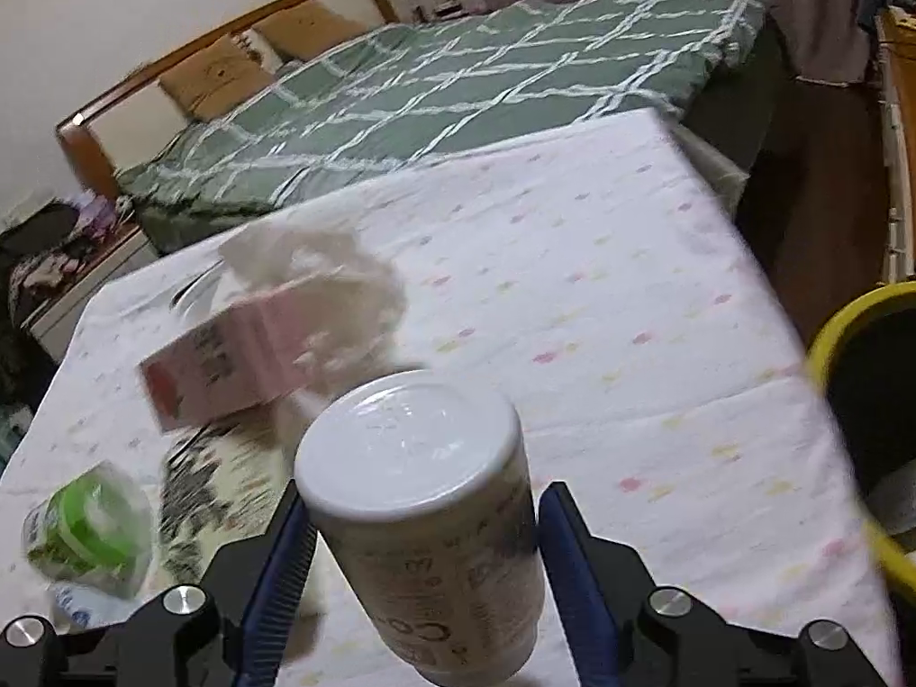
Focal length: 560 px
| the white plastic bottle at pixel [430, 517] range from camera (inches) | 3.7 |
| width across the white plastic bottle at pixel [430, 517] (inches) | 1.6 |
